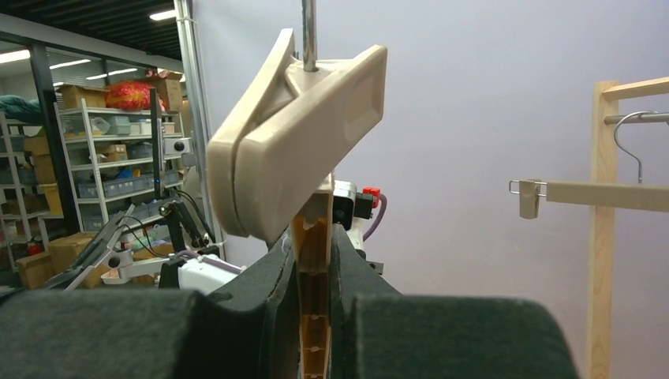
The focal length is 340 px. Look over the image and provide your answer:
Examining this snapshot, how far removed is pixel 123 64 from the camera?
169.40 inches

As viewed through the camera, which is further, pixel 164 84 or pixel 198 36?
pixel 164 84

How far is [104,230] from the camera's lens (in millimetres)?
708

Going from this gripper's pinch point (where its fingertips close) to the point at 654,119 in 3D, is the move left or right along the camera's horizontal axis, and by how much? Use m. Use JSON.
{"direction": "right", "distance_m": 0.341}

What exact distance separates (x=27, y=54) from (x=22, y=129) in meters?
0.804

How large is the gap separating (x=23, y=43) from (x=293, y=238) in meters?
5.008

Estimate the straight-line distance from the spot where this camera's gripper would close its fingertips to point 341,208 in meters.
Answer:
0.157

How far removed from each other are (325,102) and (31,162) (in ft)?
15.941

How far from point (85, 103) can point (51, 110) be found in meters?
0.351

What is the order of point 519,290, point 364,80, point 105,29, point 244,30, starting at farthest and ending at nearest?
point 105,29
point 244,30
point 519,290
point 364,80

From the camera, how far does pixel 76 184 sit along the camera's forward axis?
3831 mm

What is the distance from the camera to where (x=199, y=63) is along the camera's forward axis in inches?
30.82

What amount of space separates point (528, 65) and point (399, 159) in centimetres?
28.2

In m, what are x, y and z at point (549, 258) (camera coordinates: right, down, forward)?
(0.417, 0.136, 0.643)

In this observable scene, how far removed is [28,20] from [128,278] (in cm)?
446.9

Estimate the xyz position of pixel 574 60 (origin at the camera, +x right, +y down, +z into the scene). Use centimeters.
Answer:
(42.0, -21.9, 57.9)

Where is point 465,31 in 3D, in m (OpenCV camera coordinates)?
(0.247, -0.287, 0.618)

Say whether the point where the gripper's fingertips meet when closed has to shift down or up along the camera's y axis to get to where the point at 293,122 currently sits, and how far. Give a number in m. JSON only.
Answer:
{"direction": "up", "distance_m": 0.034}

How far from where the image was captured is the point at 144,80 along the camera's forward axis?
13.886 ft

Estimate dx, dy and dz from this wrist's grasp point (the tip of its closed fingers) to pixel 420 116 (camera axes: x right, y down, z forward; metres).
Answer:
(0.180, -0.159, 0.517)

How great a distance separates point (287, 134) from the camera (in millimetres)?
73

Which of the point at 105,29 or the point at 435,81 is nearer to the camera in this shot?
the point at 435,81

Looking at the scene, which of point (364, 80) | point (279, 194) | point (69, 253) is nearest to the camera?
point (279, 194)

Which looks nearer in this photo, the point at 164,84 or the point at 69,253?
the point at 69,253

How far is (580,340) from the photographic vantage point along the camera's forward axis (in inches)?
25.65

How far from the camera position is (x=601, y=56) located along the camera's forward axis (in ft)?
1.863

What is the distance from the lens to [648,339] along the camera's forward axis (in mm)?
621
